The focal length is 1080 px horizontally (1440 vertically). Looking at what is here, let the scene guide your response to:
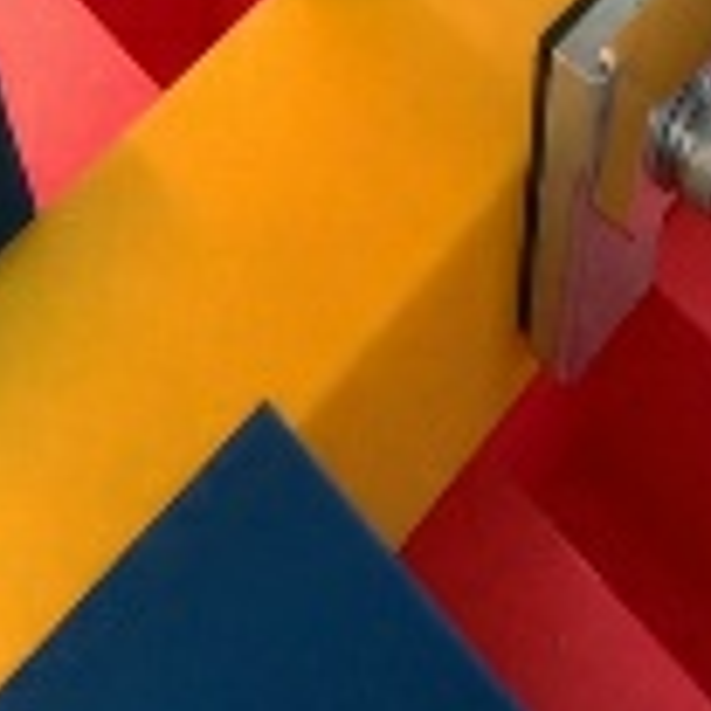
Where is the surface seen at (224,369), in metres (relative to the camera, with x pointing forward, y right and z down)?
(0.111, -0.013, 0.001)

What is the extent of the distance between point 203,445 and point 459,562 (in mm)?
48

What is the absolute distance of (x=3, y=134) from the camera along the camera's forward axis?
115 mm

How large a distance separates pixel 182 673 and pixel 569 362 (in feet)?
0.219

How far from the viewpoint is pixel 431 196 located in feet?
0.389

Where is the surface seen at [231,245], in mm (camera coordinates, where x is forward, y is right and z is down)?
(118, -13, -9)

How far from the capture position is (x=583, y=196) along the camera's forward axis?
0.116m

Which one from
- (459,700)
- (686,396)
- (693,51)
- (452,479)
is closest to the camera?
(459,700)

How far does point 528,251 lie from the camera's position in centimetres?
13.0

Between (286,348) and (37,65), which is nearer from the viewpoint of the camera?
(286,348)

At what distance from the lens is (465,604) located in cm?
14.1

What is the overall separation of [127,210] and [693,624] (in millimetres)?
119

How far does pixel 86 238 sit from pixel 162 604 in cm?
4.6

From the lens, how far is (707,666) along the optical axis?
185mm

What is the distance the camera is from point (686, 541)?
7.30 inches

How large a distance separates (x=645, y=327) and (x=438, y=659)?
97mm

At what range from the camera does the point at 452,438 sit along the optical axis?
0.456 feet

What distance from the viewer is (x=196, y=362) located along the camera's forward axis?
11.2 cm

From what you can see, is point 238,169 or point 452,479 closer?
point 238,169

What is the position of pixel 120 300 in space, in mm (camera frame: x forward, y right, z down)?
(116, -25, -4)

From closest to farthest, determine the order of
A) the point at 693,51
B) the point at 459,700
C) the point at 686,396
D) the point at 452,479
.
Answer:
1. the point at 459,700
2. the point at 693,51
3. the point at 452,479
4. the point at 686,396

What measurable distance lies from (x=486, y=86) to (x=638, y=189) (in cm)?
2.1
